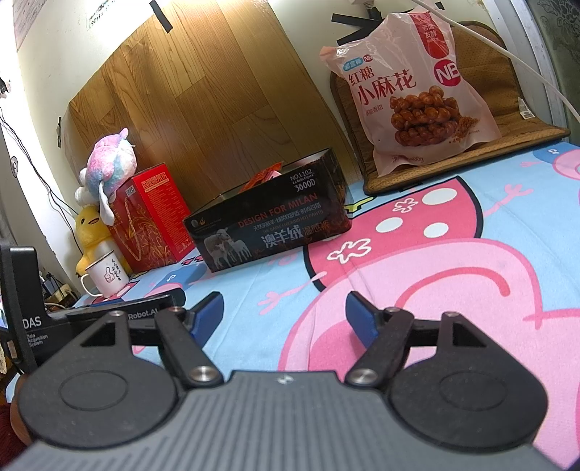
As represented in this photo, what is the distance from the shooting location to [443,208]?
226mm

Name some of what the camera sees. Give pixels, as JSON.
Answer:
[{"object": "brown mat", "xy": [508, 123]}]

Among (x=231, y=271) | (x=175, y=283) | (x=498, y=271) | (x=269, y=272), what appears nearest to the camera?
(x=498, y=271)

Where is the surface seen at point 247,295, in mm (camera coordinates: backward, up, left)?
(-261, -62, 35)

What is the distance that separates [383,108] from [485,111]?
0.538ft

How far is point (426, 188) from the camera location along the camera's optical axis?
0.930ft

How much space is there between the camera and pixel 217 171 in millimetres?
549

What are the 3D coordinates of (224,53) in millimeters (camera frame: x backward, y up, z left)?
(-423, 337, 110)

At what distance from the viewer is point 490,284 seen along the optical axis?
12.4cm

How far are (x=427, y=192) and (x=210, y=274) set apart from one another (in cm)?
29.8

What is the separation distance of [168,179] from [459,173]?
53.0 cm

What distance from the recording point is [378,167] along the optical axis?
0.403 meters

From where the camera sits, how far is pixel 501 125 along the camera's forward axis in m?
0.328

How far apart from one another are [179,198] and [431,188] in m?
0.480

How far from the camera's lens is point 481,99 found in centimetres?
28.5

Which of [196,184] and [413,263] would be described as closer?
[413,263]

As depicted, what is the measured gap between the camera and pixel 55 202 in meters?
0.687

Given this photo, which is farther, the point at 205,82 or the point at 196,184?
the point at 196,184
